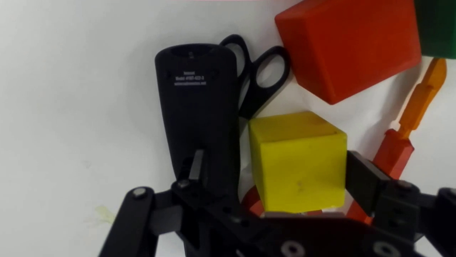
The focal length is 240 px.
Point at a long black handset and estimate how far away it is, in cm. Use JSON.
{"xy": [195, 66], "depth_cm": 13.7}
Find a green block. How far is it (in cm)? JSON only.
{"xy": [436, 11], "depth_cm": 12.4}
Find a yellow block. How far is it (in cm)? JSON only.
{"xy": [298, 144], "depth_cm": 13.7}
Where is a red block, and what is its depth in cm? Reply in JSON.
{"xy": [350, 39], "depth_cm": 11.7}
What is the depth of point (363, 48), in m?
0.119
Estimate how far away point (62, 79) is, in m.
0.162
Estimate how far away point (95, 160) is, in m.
0.187
